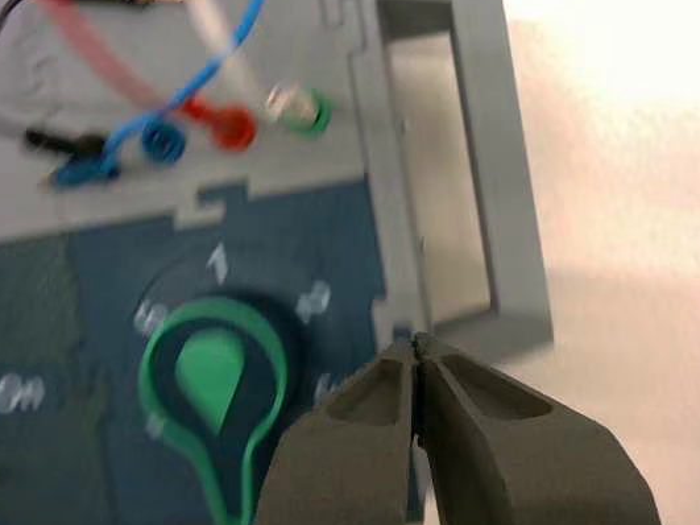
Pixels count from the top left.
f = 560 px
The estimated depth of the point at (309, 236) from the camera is 7in.
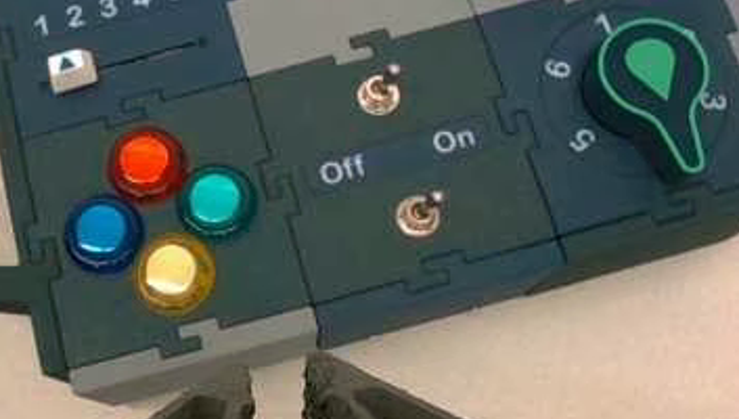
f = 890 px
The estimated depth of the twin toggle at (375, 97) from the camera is 15in.
